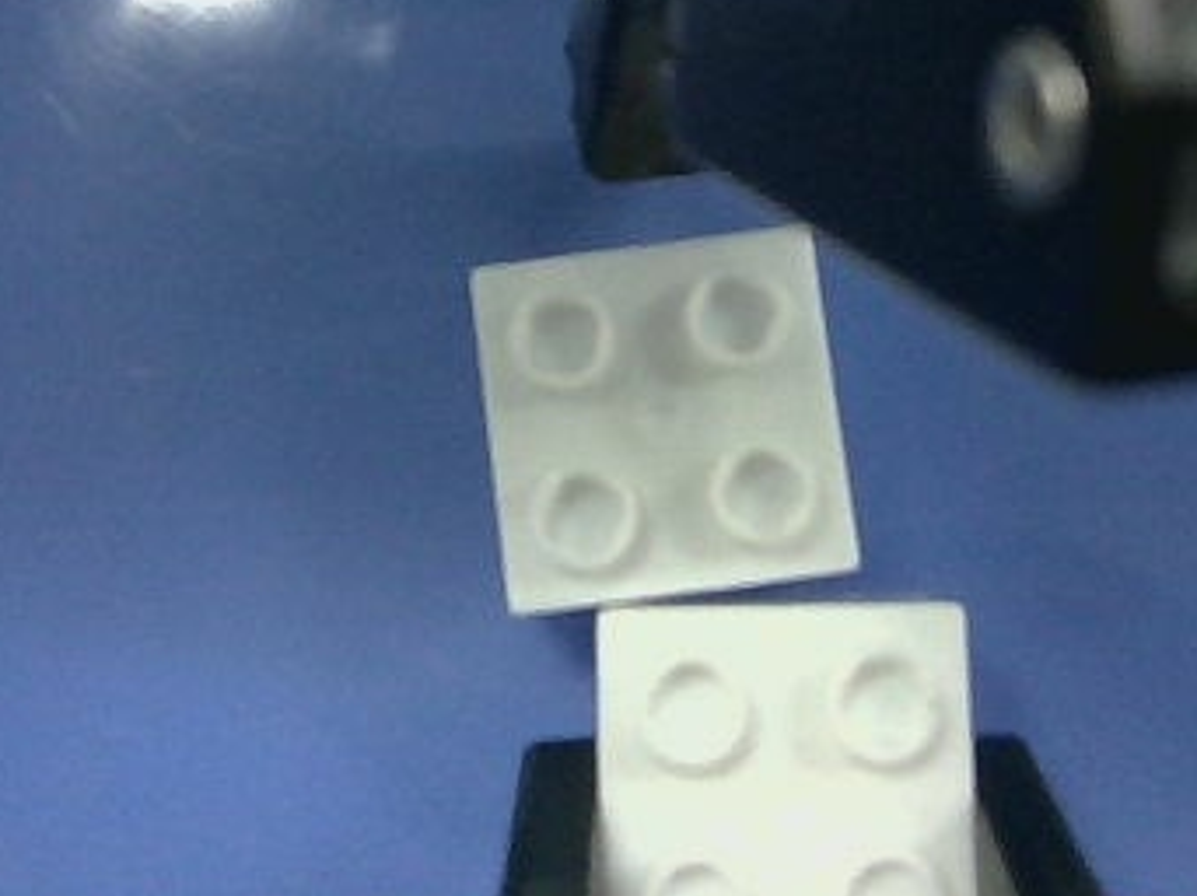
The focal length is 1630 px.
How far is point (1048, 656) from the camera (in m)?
0.163
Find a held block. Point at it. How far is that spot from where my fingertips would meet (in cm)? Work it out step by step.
Where the fingertips would meet: at (774, 841), depth ≈ 16.0 cm
Held block: at (782, 848), depth ≈ 13.7 cm
Ahead = object depth - fingertip depth = 13.7 - 16.0 = -2.3 cm
Right of the fingertips ≈ -0.1 cm
Down from the fingertips ≈ -0.8 cm
Distance = √(ahead² + right² + down²) = √((-2.3)² + (-0.1)² + (-0.8)²) = 2.4 cm
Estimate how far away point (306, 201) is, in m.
0.172
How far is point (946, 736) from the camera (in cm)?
13.9
